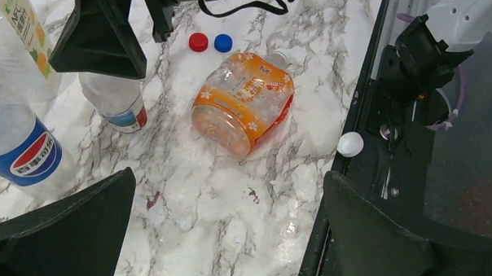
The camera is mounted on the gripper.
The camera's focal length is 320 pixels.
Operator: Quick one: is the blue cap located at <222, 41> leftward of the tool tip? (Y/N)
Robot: Y.
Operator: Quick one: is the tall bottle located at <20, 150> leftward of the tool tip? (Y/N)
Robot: Y.
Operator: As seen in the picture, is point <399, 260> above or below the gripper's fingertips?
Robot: Below.
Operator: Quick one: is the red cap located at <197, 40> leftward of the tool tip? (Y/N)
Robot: Y.
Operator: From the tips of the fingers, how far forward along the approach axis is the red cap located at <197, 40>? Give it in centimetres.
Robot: 37.8
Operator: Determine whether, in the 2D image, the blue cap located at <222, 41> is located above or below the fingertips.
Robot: Above.
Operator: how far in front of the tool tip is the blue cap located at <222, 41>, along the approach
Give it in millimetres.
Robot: 384
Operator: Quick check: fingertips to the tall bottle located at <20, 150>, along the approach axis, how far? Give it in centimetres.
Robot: 9.2
